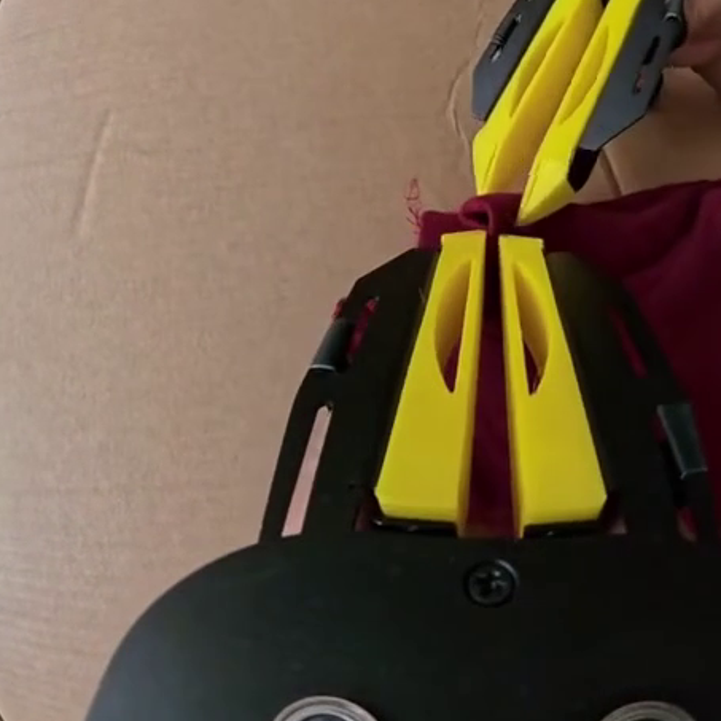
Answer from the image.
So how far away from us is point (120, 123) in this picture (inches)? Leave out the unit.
12.1

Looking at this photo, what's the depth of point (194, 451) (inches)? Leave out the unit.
11.3

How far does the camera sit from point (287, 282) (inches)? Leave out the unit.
11.6

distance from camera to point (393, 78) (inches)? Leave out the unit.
12.2

